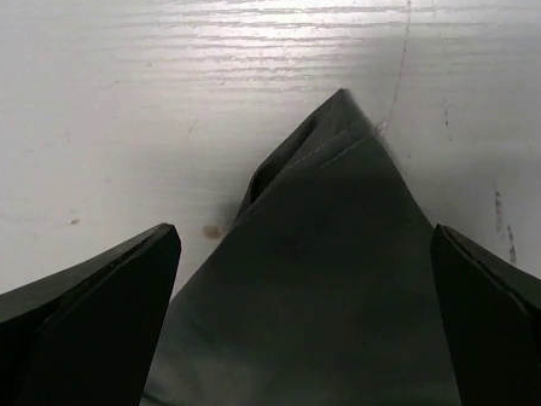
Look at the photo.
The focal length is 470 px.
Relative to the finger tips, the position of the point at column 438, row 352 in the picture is lower.
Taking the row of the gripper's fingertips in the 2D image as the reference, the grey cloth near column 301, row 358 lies below it.
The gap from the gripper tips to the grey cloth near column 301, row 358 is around 6.7 cm.
